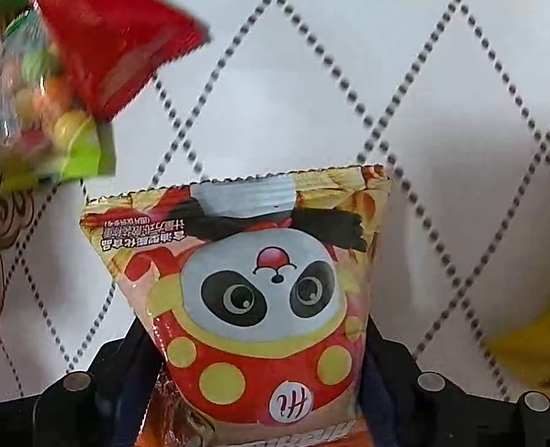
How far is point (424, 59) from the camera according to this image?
11.1 cm

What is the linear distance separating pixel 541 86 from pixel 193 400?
144 mm

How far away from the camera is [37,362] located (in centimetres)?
15.8

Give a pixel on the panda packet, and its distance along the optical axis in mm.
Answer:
(261, 291), 83 mm

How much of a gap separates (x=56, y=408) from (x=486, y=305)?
0.410 ft

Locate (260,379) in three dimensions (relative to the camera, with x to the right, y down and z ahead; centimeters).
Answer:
(-0.3, 3.5, 7.9)

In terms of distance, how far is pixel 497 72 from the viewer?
0.106m

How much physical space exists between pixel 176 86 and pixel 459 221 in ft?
0.359

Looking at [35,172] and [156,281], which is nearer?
[156,281]

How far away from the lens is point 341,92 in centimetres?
11.7

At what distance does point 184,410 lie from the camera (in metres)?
0.084

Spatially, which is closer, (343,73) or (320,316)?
(320,316)

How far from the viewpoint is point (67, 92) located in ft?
0.448

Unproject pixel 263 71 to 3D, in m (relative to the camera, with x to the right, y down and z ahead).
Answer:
(-0.003, -0.052, 0.122)

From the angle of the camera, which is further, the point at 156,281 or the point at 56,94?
the point at 56,94

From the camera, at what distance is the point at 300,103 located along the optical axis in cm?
12.0

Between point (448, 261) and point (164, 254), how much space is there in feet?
0.282

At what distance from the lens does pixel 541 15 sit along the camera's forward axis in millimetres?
100
